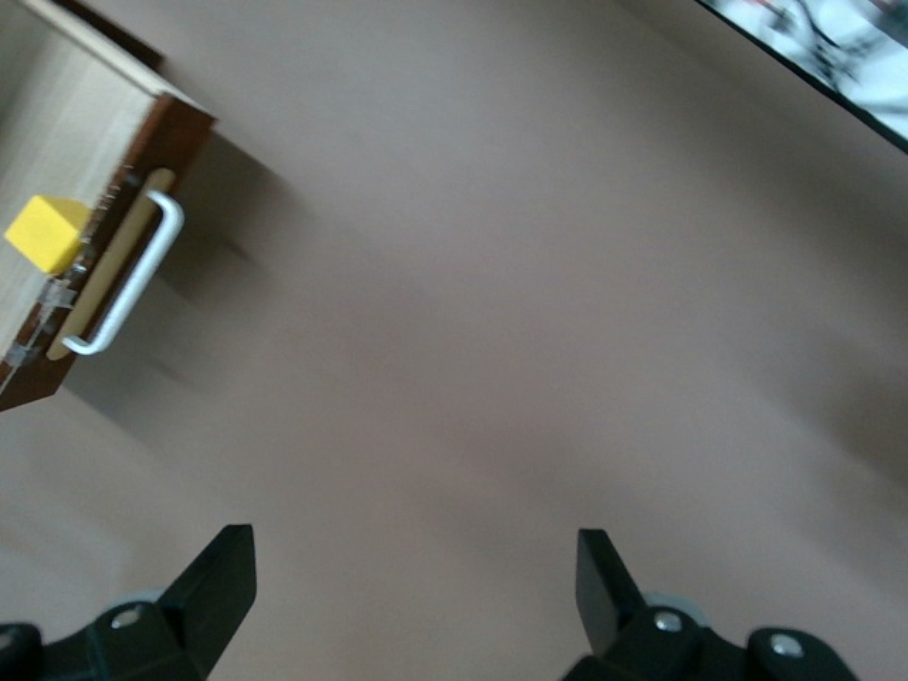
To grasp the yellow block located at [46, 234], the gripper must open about 6 centimetres.
